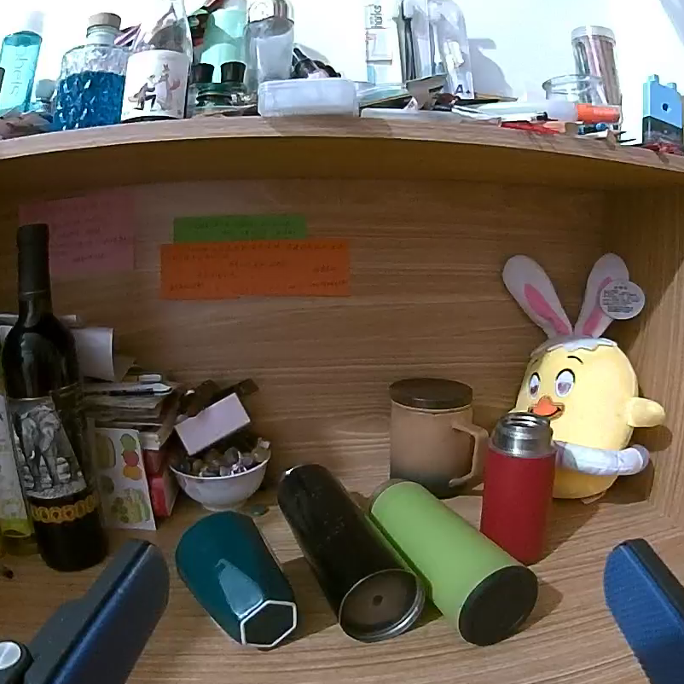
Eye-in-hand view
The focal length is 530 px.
### The black tumbler is the goal; which way does the beige mug move relative to the camera: farther or closer?
closer

### Determine whether the yellow plush chick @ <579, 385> must move left or right to become horizontally centred in the image.
left

### is the black tumbler down or up from the red flask in the photo? one word answer
down

### If the small bowl @ <214, 492> were picked up and set down at the beige mug, which way would it have moved across the image: left or right?
right

### Which horizontal direction does the black tumbler take toward the red flask in this image, right or left?
right

### Down or up in the picture: which way must the yellow plush chick go to end up at the small bowl @ <214, 492>?
down

### Is the black tumbler too wide to fit between the fingers when they open to 10 centimetres?
No

### in the photo, does the beige mug have to go down or up to get to the black tumbler?
down

